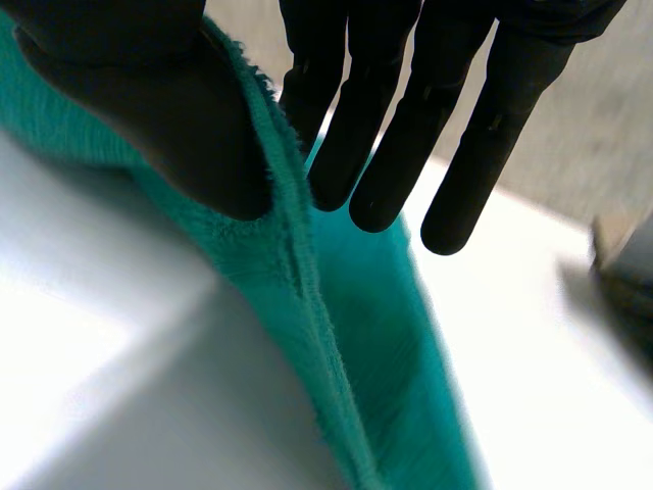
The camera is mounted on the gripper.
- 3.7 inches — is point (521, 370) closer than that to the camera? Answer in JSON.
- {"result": false}
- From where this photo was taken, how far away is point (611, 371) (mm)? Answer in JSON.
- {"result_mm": 235}
